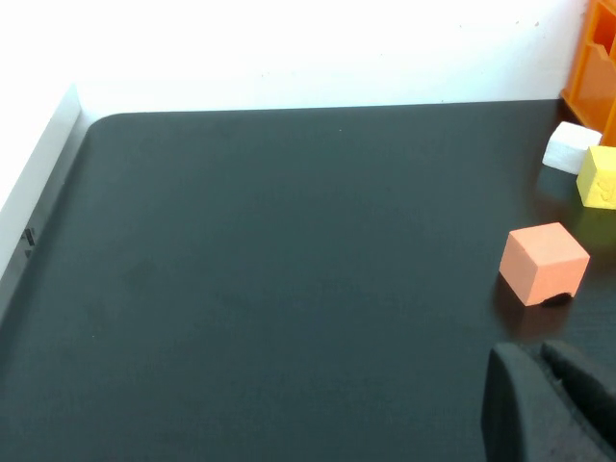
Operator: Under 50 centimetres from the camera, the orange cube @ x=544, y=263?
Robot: Yes.
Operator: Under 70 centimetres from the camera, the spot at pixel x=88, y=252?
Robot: Yes.
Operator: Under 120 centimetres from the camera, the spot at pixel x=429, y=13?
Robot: Yes.
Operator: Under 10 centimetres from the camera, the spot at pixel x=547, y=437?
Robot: Yes.
